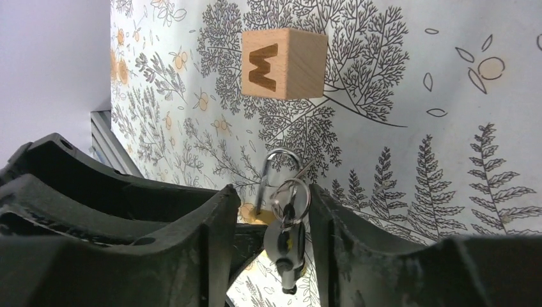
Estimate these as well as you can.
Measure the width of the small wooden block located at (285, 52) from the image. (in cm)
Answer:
In reality, the small wooden block located at (285, 52) is 2.8 centimeters wide.
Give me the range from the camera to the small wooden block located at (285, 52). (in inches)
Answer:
Along the camera's viewing axis, the small wooden block located at (285, 52) is 4.5 inches out.
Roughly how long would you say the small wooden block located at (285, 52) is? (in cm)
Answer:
The longest side of the small wooden block located at (285, 52) is approximately 4.0 centimeters.
